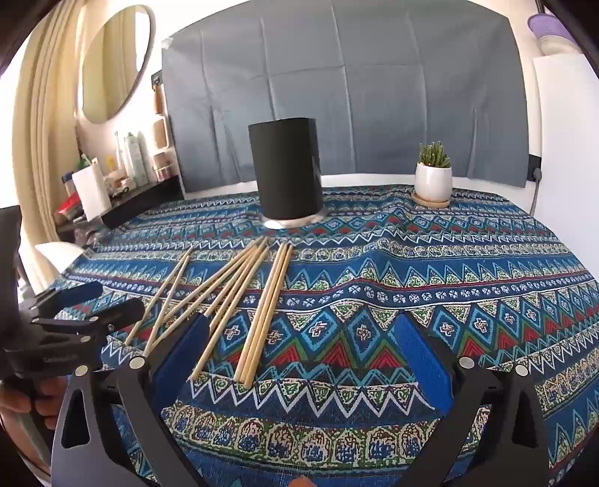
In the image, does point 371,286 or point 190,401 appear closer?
point 190,401

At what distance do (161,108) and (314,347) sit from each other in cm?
85.3

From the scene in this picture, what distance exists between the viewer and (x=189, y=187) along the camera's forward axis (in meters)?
0.727

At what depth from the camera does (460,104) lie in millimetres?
408

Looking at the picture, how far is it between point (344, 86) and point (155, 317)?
616 millimetres

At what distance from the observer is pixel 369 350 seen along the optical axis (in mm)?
150

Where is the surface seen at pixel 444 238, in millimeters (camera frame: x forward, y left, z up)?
(270, -199, 16)

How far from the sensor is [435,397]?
0.198ft

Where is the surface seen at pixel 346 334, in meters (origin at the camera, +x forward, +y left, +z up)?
(0.158, -0.035, -0.062)

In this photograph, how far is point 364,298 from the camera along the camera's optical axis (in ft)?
0.610

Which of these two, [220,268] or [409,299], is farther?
[220,268]

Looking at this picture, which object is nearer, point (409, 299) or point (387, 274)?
point (409, 299)

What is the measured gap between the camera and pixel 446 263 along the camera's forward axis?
0.735ft

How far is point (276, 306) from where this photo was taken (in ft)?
0.674

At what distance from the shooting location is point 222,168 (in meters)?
0.664

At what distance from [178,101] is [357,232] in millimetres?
711

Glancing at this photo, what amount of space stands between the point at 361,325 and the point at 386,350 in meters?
0.029

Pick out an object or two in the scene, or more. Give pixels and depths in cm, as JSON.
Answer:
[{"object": "chopsticks", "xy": [237, 300], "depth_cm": 21.4}]
